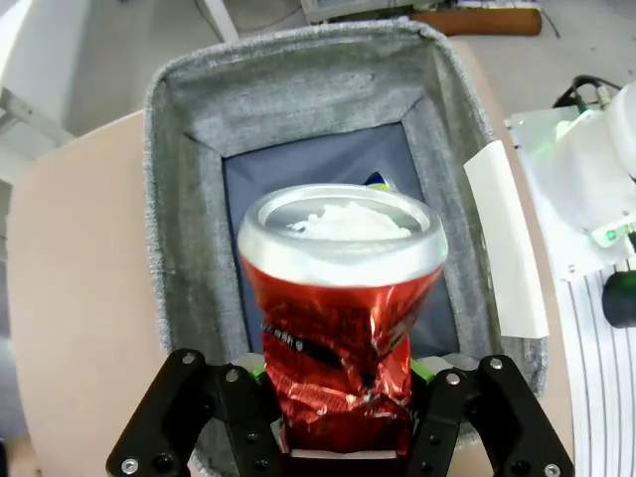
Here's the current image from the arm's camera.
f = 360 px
A straight line from the red can near <342, 298> to pixel <573, 214> would be 16.6 inches long.
Pixel <341, 338> and the basket near <298, 94> are 9.6 inches apart.
A straight line from pixel <78, 70> to pixel <235, 379> would be 86.6 inches long.
In camera coordinates, the basket near <298, 94> has a depth of 11.2 inches.
